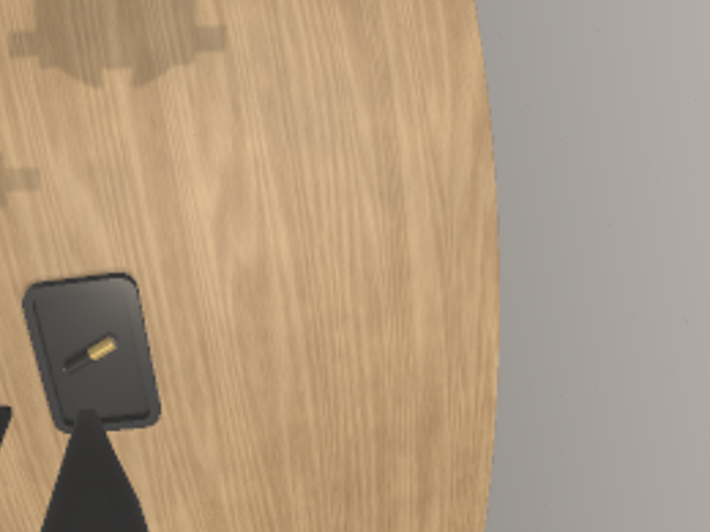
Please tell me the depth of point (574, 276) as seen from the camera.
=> 0.696 metres
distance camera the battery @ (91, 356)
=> 0.406 metres
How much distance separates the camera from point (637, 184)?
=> 0.551 metres
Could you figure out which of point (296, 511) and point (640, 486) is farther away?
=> point (640, 486)
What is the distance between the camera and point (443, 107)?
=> 0.438 metres
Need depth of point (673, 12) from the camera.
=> 0.437 metres
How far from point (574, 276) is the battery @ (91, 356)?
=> 0.540 metres
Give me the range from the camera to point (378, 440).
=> 0.520 metres
